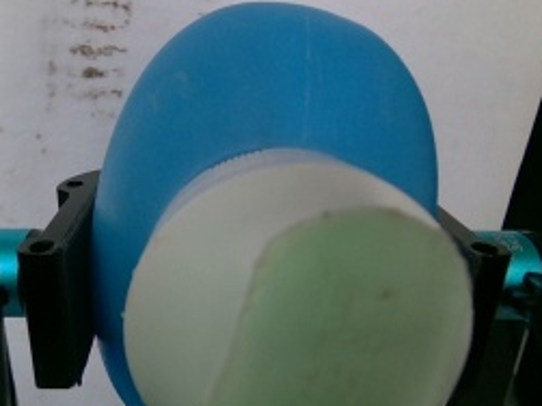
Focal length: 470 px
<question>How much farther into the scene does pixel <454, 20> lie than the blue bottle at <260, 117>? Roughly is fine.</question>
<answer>Approx. 18 cm</answer>
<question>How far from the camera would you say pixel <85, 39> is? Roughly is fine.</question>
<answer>Approx. 22 cm</answer>
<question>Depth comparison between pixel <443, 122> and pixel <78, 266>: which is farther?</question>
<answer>Pixel <443, 122></answer>
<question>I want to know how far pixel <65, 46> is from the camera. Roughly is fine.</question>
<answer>Approx. 22 cm</answer>
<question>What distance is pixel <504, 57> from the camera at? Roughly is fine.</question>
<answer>Approx. 26 cm</answer>
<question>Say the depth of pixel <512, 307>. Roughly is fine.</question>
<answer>Approx. 9 cm</answer>
